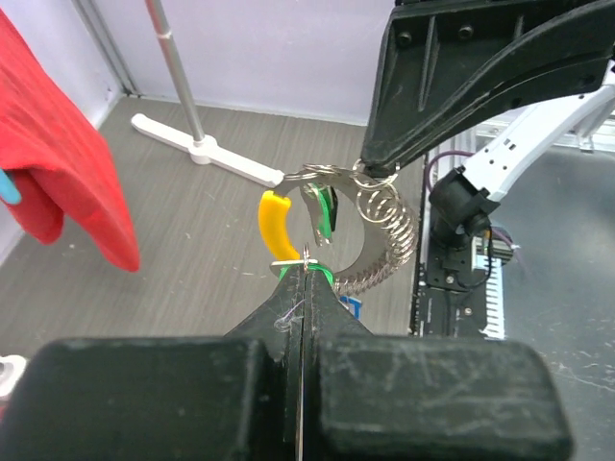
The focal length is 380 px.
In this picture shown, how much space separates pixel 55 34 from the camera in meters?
0.707

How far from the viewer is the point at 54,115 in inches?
16.54

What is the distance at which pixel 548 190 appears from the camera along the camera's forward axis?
681 millimetres

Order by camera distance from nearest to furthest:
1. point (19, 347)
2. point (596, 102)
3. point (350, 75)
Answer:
point (596, 102), point (19, 347), point (350, 75)

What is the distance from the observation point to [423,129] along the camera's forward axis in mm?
174

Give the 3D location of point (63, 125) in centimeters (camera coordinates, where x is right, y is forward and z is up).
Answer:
(-28.8, 43.9, 12.6)

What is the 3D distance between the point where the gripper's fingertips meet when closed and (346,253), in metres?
0.489

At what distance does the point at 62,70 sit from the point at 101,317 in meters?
0.504

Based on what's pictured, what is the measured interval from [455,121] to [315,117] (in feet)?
2.171

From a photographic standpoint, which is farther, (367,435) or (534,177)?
(534,177)

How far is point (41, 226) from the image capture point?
36.9cm

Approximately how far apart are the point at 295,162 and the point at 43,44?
0.513 m

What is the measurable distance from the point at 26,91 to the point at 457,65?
0.408 metres

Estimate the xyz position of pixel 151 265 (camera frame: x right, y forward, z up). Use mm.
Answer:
(-266, 637, -57)

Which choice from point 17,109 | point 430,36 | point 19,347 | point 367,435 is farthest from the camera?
point 19,347

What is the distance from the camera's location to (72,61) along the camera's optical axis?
2.484 ft

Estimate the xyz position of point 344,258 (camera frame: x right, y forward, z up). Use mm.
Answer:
(61, 628, -44)

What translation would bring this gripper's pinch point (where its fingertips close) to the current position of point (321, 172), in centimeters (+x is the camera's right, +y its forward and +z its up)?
(0.9, 3.7, 4.6)

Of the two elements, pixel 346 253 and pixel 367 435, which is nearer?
pixel 367 435

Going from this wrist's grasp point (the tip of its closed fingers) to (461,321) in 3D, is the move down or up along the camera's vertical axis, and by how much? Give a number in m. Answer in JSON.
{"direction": "down", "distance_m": 0.117}

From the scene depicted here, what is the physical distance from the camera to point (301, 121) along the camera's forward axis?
0.804 m

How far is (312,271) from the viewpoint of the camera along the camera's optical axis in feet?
0.444

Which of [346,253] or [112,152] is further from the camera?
[112,152]

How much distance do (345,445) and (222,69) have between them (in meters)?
0.893

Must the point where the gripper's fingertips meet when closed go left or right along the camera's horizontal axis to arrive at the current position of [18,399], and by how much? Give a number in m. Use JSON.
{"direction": "left", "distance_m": 0.022}

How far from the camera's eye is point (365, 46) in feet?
2.330

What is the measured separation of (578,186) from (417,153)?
0.670m
